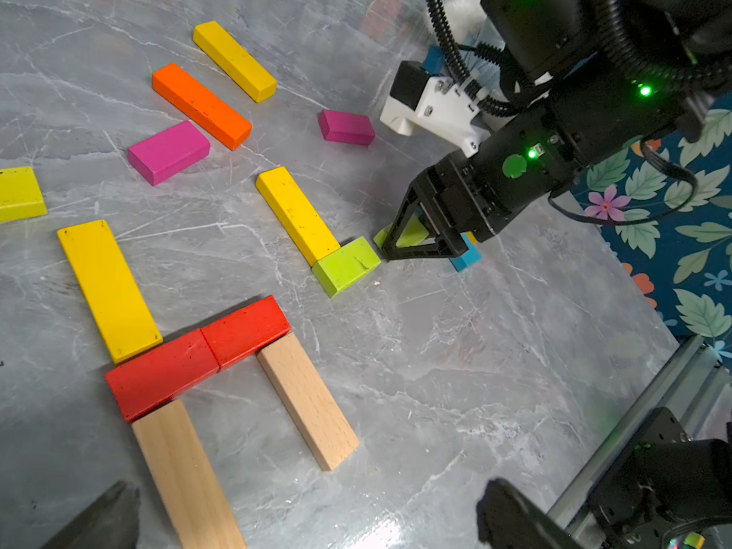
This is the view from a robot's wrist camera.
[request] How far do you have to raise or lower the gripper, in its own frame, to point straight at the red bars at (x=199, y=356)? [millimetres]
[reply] You'd move 49 mm down.
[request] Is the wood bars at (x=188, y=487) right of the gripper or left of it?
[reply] Easy: left.
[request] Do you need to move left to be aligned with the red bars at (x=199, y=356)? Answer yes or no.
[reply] yes
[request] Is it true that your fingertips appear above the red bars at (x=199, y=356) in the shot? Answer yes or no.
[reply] No.
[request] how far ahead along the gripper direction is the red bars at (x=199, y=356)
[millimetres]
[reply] The red bars at (x=199, y=356) is 127 mm ahead.
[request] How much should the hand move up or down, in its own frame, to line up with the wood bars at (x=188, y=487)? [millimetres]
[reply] Move the gripper 92 mm down.
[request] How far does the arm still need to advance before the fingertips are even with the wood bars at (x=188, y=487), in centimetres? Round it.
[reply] Approx. 7 cm.
